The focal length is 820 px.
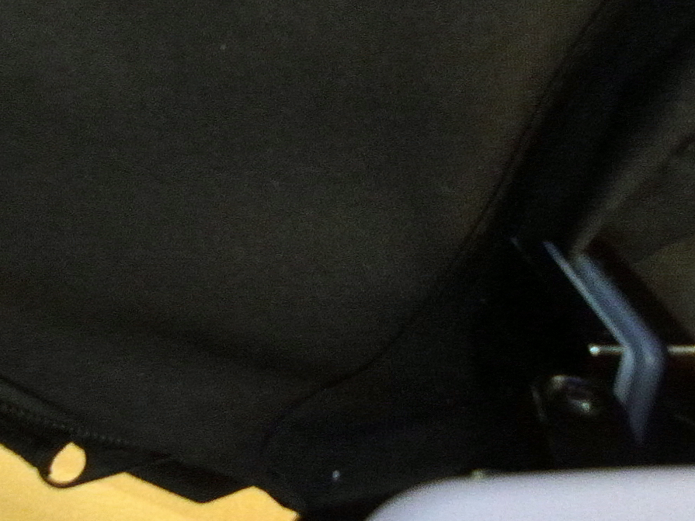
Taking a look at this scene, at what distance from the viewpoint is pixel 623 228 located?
0.554 feet

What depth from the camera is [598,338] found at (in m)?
0.13

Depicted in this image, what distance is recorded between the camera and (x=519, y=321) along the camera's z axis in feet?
0.48

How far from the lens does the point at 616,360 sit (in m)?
0.13

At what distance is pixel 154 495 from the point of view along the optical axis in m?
0.36

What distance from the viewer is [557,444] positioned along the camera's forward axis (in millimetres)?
110

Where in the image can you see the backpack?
[119,119]

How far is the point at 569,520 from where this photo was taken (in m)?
0.08

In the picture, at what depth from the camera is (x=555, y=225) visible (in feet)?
0.53
